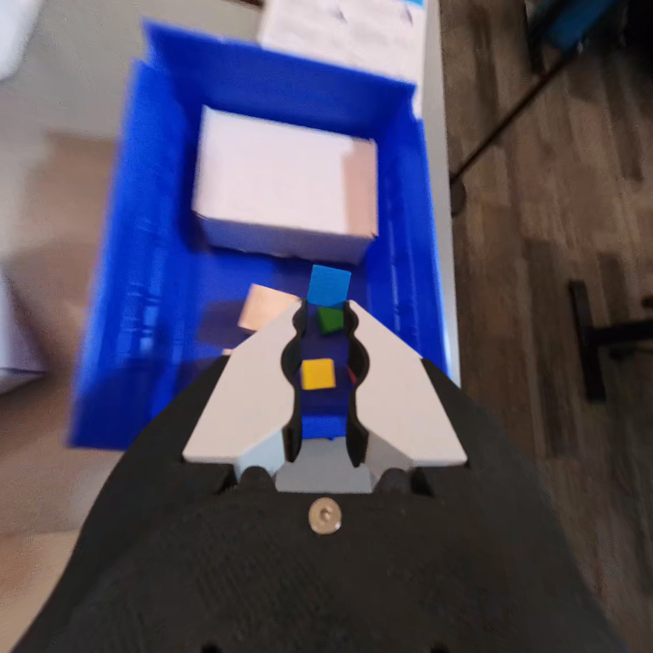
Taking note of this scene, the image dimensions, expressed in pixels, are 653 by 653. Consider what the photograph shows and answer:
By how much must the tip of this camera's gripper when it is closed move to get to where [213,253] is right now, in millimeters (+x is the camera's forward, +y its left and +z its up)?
(116, 111, 57)

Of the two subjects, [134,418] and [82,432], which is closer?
[82,432]

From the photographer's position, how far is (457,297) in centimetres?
117.6

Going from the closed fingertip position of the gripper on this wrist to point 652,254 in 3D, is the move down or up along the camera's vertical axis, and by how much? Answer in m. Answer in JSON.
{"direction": "up", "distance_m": 0.375}

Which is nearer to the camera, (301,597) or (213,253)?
(301,597)

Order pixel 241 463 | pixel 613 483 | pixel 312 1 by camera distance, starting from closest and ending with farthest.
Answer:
1. pixel 241 463
2. pixel 312 1
3. pixel 613 483

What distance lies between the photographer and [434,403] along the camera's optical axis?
0.077m

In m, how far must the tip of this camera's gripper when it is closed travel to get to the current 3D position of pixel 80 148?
0.308

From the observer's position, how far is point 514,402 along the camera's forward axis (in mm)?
1130

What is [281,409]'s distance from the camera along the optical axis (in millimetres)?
75

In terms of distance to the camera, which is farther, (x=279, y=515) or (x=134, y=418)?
(x=134, y=418)

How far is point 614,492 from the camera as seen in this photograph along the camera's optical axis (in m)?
1.139

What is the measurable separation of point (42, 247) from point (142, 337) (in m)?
0.154

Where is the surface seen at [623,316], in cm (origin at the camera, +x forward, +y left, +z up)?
(135.1, -146.6, 5.1)

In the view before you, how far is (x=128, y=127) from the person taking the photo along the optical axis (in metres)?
0.174

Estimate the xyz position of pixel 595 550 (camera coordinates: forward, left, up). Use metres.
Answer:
(1.069, -1.047, -0.873)

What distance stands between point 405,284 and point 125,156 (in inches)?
8.40

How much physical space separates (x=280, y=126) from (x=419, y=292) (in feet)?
0.653

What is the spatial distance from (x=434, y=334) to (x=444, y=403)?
12.7cm

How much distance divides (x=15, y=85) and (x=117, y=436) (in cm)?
36.2

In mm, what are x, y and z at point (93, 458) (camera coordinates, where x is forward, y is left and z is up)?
(216, 184, -104)

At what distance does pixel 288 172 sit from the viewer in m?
0.244

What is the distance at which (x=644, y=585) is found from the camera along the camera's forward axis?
1079 millimetres

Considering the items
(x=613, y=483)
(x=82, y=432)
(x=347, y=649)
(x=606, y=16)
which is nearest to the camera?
(x=347, y=649)

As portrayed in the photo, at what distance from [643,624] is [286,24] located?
6.881 ft

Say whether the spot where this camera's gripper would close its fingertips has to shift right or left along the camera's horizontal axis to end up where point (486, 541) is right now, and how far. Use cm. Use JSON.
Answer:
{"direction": "right", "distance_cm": 2.7}

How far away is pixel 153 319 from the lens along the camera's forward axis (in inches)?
7.88
